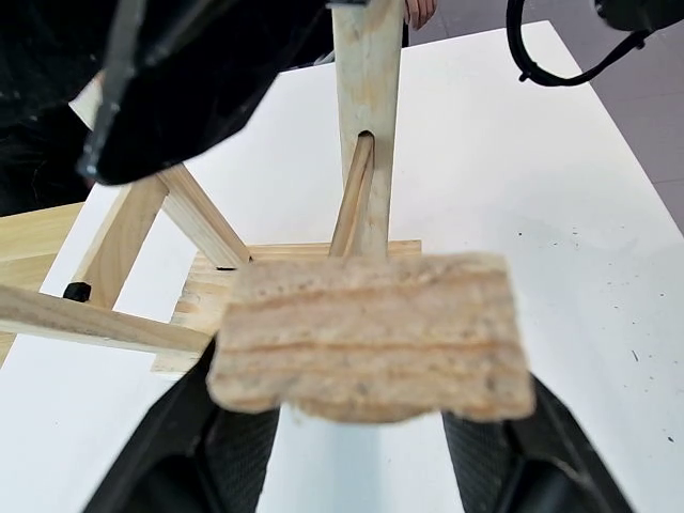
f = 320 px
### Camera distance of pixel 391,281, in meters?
roughly 0.062 meters

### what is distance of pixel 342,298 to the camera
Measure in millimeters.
roughly 61 millimeters

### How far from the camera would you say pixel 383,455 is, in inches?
roughly 9.1 inches

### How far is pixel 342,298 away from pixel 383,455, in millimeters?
roughly 211 millimeters

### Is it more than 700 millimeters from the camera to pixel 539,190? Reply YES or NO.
NO

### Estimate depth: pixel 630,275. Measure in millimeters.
roughly 272 millimeters

